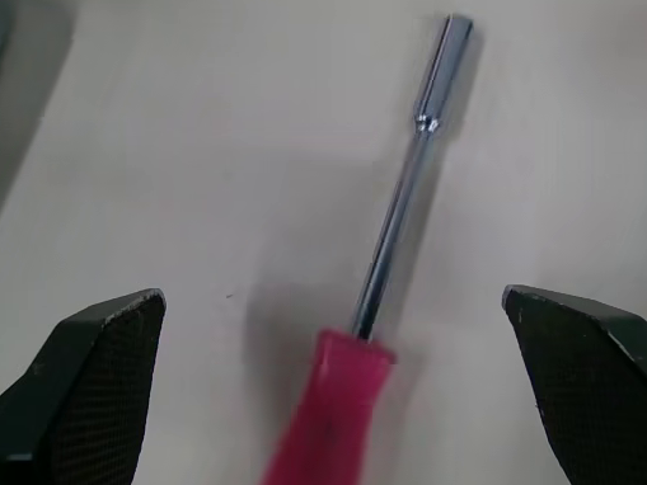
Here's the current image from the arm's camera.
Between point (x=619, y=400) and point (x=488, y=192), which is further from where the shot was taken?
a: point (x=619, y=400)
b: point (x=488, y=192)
b
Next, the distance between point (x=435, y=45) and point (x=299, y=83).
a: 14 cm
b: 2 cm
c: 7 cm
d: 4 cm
d
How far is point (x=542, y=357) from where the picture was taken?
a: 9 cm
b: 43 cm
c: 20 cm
a
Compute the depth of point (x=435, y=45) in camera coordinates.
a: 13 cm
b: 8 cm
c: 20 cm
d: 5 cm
a
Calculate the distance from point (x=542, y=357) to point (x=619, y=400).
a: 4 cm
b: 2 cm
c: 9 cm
b
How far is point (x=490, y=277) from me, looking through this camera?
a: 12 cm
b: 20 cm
a
